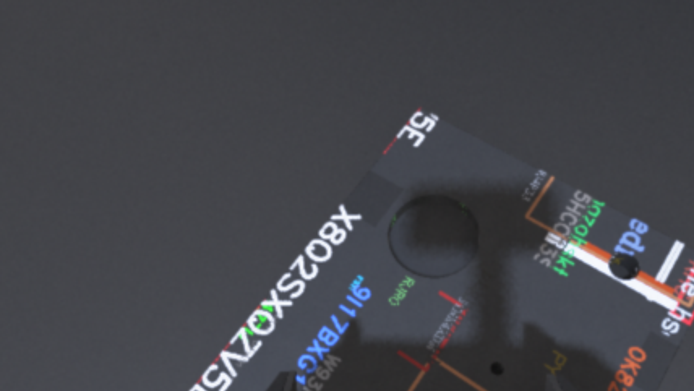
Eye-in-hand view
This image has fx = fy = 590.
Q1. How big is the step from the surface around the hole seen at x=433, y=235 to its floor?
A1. 0.8 centimeters

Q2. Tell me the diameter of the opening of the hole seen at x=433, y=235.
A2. 4.3 centimeters

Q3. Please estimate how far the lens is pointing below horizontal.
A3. 60°

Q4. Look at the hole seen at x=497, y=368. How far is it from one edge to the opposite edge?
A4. 0.6 centimeters

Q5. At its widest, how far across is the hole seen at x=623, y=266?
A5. 1.4 centimeters

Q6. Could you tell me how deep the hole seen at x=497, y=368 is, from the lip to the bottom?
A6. 1.1 centimeters

